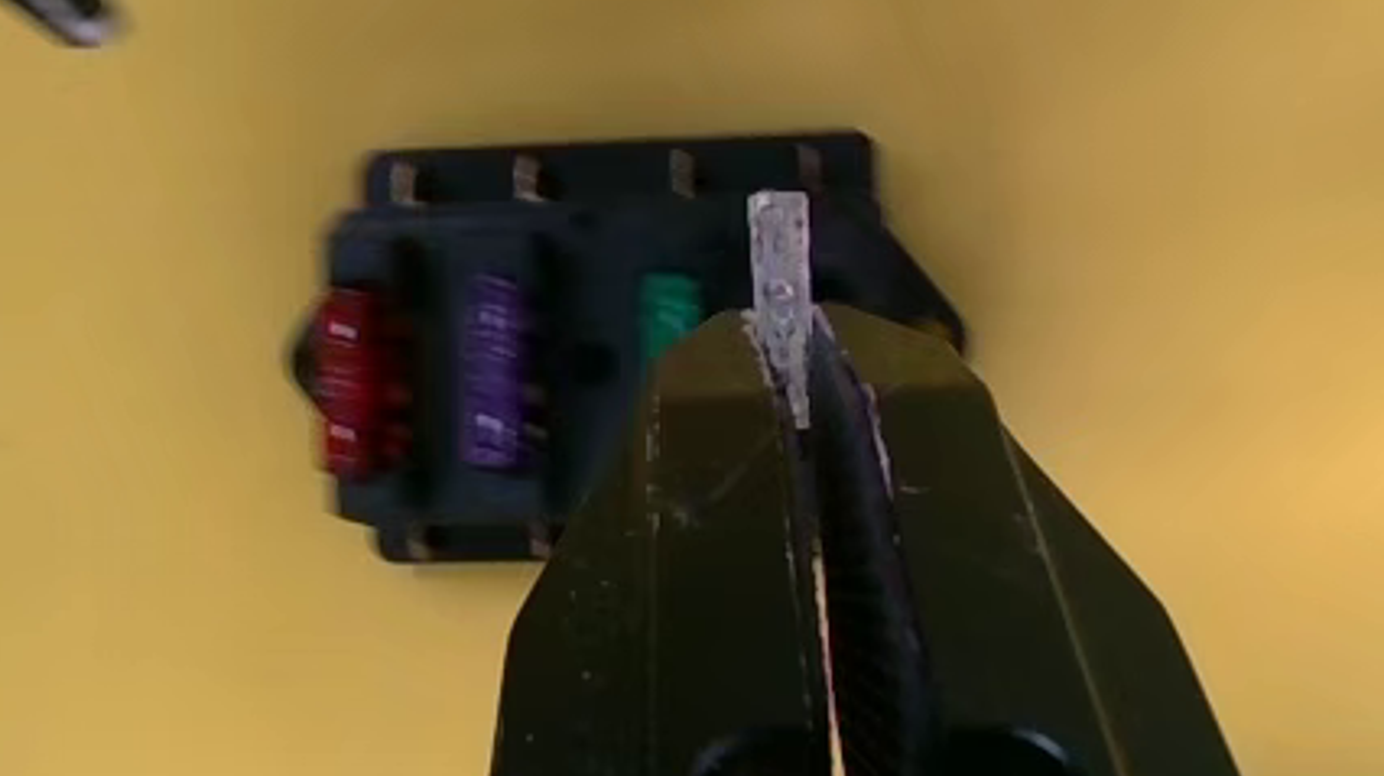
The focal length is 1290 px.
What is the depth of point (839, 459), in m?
0.078
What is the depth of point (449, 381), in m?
0.144
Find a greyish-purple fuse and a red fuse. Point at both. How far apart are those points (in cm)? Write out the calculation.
Greyish-purple fuse: pixel (495, 310), depth: about 13.9 cm
Red fuse: pixel (358, 358), depth: about 14.0 cm
Offset across the image: about 1.6 cm
Depth offset = 14.0 - 13.9 = 0.1 cm
Total distance = sqrt(offset across the image^2 + depth offset^2) = sqrt(1.6^2 + 0.1^2) = 1.6 cm
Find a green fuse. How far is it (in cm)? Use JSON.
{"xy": [667, 300], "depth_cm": 13.9}
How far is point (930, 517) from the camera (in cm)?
6.8
